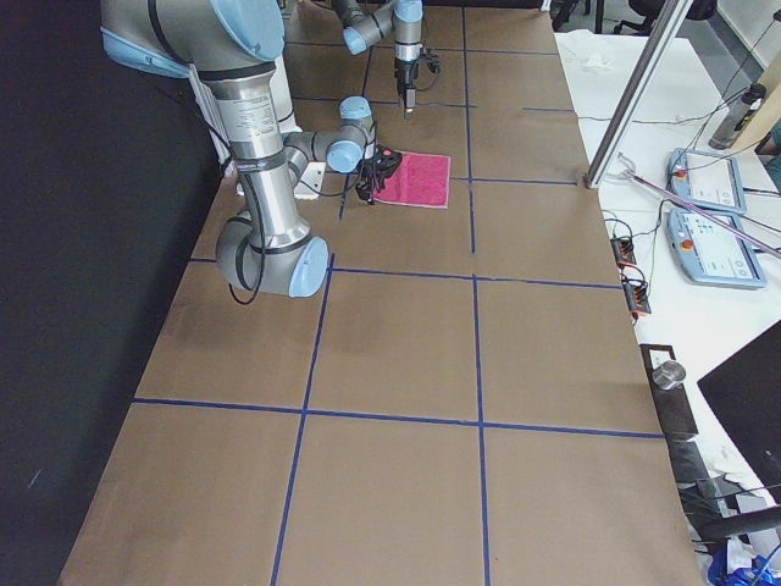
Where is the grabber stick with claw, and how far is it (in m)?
(632, 175), 1.628 m
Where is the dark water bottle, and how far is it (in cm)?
(753, 95), 156.5 cm
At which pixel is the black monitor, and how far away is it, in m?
(746, 387), 0.878 m
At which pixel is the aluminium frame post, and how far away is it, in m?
(631, 105), 1.191 m
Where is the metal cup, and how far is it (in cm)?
(668, 375), 108.6 cm
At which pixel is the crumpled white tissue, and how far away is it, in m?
(599, 65), 2.032 m
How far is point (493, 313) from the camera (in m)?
1.177
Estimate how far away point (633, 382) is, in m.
1.063
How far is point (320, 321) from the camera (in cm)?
115.8
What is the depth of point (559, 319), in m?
1.166
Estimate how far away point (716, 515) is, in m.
0.976
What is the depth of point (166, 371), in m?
1.079
